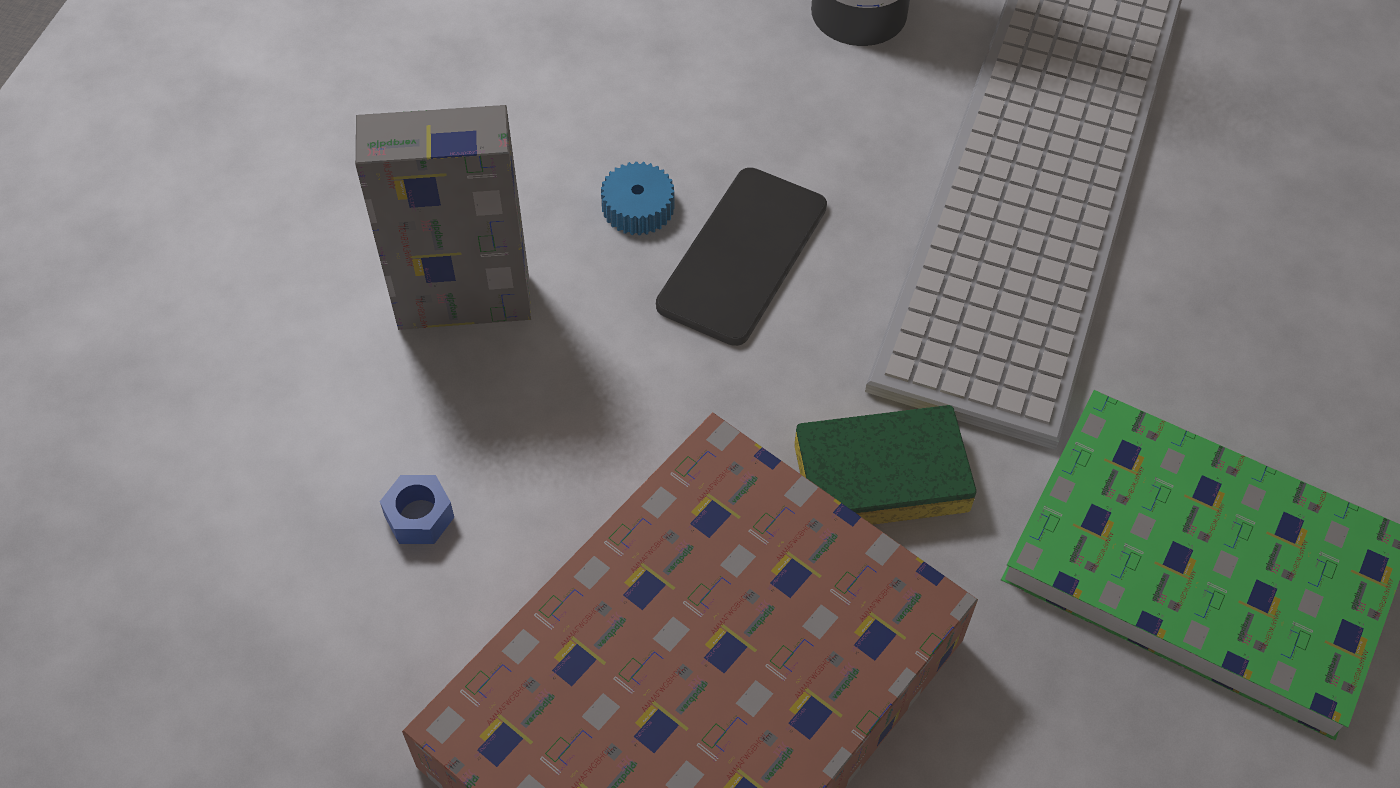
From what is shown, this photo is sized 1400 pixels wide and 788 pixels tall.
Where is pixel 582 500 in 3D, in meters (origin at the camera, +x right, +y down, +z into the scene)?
(-0.075, 0.068, 1.022)

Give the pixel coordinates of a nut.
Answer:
[412, 493]

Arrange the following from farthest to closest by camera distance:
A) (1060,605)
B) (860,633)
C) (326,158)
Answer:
(326,158) > (1060,605) > (860,633)

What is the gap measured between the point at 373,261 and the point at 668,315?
0.213m

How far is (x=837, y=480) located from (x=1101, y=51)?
439 millimetres

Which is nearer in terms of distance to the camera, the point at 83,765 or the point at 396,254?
the point at 83,765

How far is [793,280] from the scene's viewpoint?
1118mm

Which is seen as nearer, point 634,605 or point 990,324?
point 634,605

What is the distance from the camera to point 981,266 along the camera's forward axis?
110.5cm

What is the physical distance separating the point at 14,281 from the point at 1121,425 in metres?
0.758

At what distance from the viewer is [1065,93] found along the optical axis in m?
1.197

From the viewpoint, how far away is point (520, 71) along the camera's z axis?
4.007 ft

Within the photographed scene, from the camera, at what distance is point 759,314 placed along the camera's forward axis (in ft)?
3.585

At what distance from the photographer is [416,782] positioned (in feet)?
3.023

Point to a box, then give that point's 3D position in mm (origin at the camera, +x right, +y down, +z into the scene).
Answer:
[702,642], at (1, 141, 905)

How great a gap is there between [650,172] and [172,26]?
0.408m

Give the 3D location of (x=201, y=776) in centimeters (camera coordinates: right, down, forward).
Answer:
(-28.8, 22.1, 92.2)

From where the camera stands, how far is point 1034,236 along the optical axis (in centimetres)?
112.0

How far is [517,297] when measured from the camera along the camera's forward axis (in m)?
1.073
